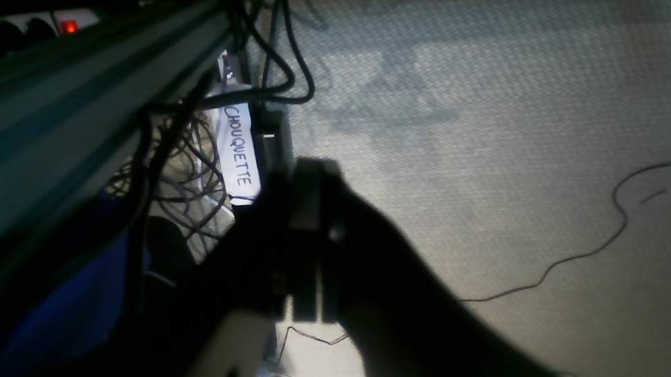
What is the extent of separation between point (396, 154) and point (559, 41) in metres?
0.250

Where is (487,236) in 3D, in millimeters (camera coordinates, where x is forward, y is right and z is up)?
(675, 263, -84)

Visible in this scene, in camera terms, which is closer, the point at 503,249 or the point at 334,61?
the point at 334,61

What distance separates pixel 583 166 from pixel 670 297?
387 mm

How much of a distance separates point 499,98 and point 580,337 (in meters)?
0.582

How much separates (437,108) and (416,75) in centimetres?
5.9

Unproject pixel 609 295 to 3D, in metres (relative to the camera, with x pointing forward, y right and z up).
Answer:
(0.752, 0.525, -0.208)

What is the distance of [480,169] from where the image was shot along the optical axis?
610 mm

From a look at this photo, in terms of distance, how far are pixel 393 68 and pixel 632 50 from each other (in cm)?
31.0

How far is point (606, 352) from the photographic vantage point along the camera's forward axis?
0.838 m

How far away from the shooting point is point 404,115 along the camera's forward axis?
561 millimetres

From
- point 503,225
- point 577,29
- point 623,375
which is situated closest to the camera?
point 577,29

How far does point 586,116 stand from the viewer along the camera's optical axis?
57.5cm

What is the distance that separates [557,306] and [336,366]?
469 millimetres

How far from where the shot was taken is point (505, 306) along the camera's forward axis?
0.756 metres

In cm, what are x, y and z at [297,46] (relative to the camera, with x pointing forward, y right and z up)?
(50.8, -5.2, 18.7)

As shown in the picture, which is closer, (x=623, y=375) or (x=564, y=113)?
(x=564, y=113)

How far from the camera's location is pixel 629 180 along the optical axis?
0.626 metres

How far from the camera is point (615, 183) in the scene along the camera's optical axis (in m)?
0.633

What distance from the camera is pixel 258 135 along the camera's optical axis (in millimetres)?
512

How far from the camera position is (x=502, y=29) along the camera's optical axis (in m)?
0.512

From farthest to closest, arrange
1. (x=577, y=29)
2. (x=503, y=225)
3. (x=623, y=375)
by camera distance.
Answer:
(x=623, y=375) → (x=503, y=225) → (x=577, y=29)
